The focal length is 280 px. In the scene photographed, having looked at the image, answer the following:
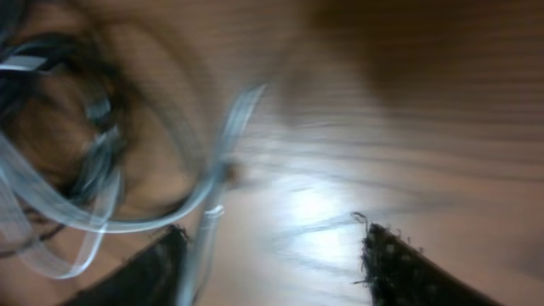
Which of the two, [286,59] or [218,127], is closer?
[286,59]

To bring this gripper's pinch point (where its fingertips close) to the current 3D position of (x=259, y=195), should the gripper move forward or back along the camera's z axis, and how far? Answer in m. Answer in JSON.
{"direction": "forward", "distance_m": 0.078}

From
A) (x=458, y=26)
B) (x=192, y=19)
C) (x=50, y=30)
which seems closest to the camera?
(x=458, y=26)

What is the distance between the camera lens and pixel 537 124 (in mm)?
119

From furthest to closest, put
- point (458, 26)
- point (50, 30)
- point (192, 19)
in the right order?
point (50, 30), point (192, 19), point (458, 26)

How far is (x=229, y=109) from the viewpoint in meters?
0.158

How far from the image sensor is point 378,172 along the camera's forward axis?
0.147 meters

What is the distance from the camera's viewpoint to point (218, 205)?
0.185 metres

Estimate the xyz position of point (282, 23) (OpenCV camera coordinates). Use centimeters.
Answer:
(0.6, -6.3, 13.4)

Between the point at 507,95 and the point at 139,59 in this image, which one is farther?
the point at 139,59

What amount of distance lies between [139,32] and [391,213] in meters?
0.176

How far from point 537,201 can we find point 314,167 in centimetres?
10.6

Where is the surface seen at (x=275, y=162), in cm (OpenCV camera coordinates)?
(0.4, 0.6, 16.2)

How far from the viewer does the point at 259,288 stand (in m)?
0.202

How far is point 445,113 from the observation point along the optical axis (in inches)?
5.03

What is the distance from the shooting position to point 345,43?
5.10 inches

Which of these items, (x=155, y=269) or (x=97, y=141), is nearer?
(x=155, y=269)

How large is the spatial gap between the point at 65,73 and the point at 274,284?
0.204 m

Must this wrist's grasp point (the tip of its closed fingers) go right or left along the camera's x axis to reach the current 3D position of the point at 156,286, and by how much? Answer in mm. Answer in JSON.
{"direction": "left", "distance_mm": 33}

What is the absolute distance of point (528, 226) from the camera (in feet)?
0.442

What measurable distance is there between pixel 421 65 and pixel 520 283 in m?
0.129

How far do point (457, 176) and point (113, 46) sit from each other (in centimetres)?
20.5

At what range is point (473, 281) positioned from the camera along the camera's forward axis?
153 mm

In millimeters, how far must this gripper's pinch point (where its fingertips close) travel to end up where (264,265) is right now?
108

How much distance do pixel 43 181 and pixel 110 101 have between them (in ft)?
0.378

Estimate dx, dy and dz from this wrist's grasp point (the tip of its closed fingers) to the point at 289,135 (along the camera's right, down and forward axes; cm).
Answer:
(1.1, -4.4, 5.9)

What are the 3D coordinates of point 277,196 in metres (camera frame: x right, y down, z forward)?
(0.005, 0.028, 0.170)
